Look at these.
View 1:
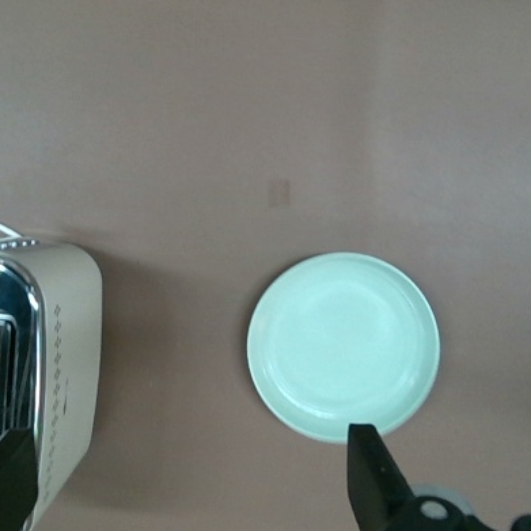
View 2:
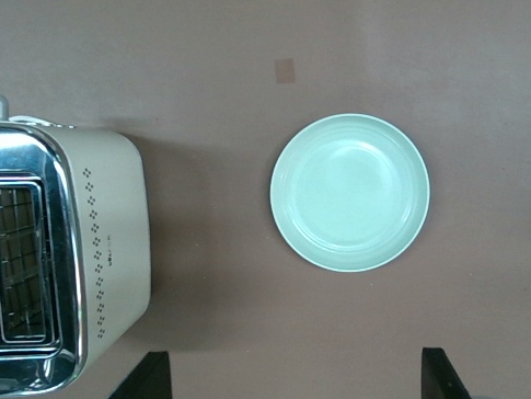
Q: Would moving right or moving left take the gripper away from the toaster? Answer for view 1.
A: Right
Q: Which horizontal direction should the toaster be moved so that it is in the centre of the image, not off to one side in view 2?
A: Right
